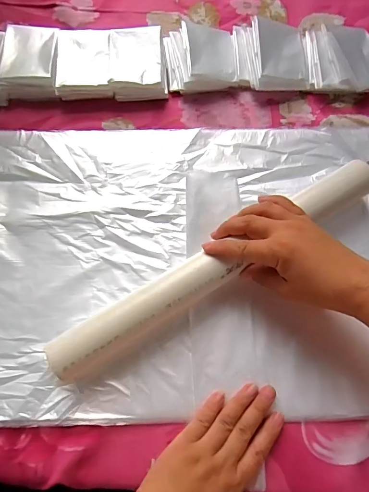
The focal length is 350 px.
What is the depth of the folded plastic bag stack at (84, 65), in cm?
42.8
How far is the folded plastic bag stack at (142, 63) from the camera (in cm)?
43.1
